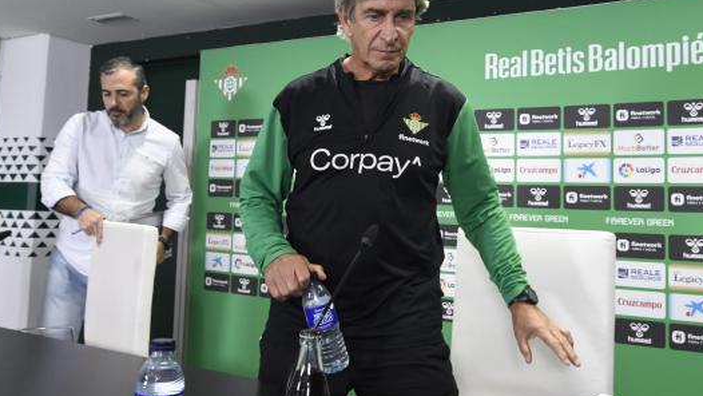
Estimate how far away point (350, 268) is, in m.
0.931
